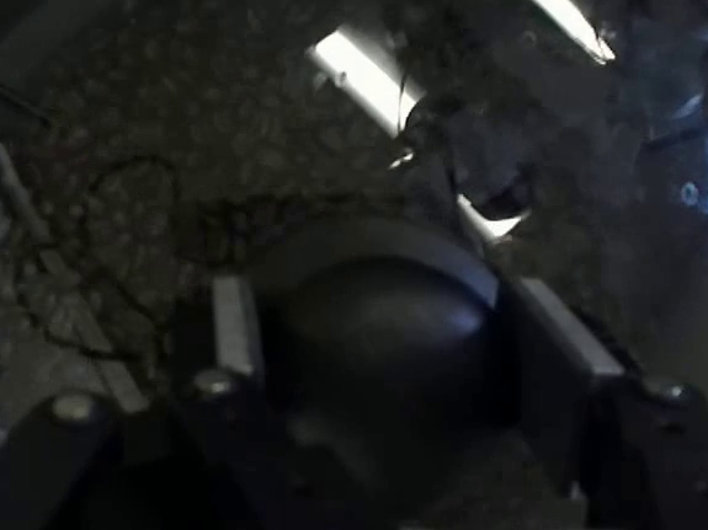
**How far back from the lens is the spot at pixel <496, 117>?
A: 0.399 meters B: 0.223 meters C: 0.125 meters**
B

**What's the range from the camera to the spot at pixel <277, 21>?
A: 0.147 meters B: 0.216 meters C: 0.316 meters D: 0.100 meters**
B

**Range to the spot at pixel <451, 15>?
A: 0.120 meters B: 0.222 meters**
B

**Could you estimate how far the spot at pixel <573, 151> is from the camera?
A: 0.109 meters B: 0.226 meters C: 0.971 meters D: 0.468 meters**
B

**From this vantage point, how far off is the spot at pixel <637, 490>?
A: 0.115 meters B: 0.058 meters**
A

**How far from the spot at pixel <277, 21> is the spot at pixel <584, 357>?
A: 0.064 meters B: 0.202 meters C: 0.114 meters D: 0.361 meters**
C

